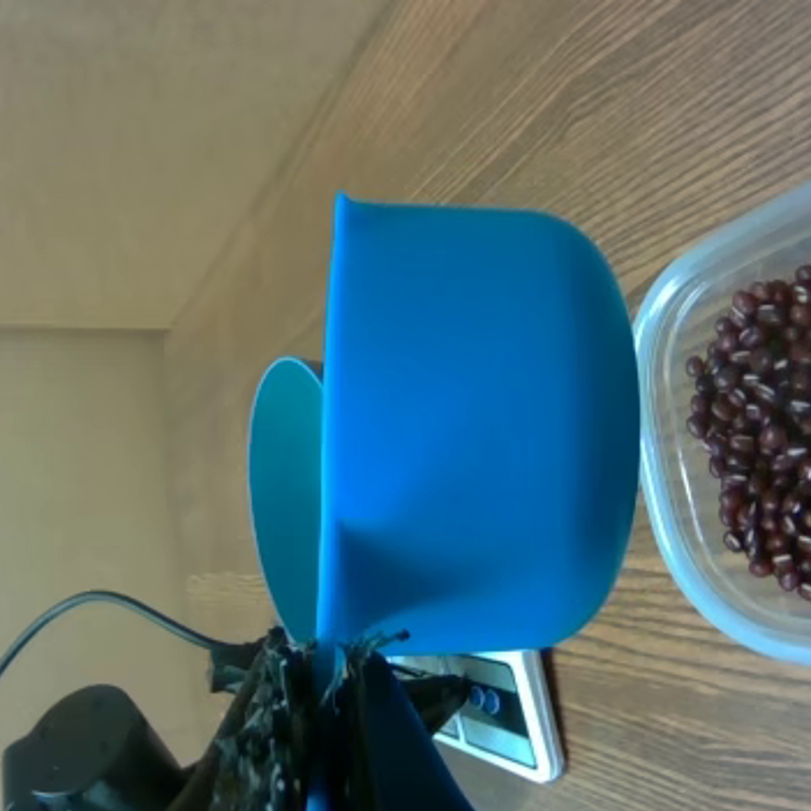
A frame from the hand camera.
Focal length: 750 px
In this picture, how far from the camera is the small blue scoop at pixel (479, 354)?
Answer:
Roughly 94 mm.
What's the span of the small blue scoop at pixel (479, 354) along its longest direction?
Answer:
Roughly 62 mm.
